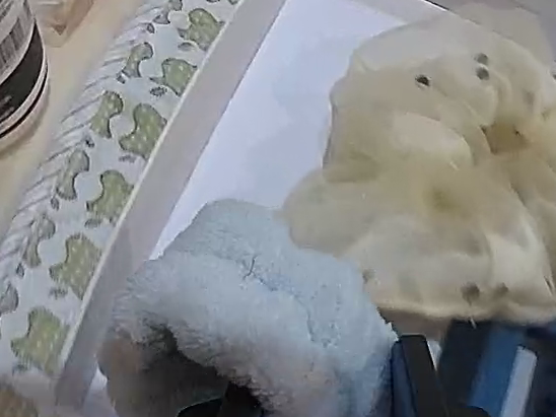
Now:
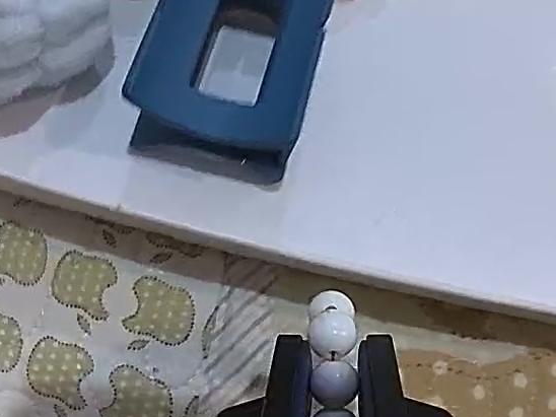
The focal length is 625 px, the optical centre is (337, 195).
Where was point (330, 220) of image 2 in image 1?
out of view
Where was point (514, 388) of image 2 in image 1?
out of view
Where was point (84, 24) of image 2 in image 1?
hidden
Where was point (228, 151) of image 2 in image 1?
out of view
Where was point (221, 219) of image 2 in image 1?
out of view
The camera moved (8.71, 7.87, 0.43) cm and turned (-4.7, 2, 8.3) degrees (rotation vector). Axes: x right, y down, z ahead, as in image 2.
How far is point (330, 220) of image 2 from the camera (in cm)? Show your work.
In image 1: out of view, so can't triangulate
Estimated depth ≈ 18.5 cm
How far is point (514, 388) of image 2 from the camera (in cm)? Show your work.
In image 1: out of view, so can't triangulate
Estimated depth ≈ 18.0 cm
